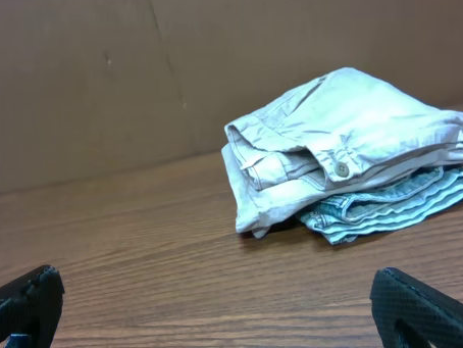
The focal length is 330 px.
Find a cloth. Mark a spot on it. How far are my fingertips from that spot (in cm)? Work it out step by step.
Where the fingertips would meet: pixel (215, 284), depth ≈ 9.5 cm
Cloth: pixel (388, 208), depth ≈ 34.7 cm
Ahead = object depth - fingertip depth = 34.7 - 9.5 = 25.2 cm
Right of the fingertips ≈ 18.1 cm
Down from the fingertips ≈ 1.3 cm
Distance = √(ahead² + right² + down²) = √(25.2² + 18.1² + 1.3²) = 31.1 cm
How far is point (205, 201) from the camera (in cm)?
49.3
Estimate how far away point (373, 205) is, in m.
0.344
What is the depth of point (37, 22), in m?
0.533
